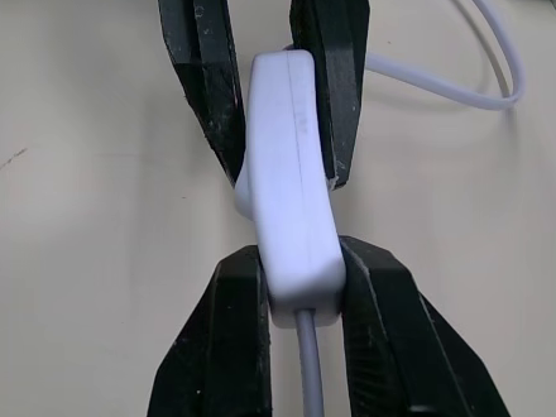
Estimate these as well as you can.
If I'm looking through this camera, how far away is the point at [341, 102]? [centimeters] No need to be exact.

11 centimeters

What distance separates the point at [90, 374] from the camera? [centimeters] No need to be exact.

15 centimeters

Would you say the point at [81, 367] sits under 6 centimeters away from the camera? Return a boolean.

false

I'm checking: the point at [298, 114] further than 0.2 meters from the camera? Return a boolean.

false

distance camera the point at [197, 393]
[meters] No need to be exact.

0.06 meters

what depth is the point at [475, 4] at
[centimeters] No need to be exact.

27 centimeters

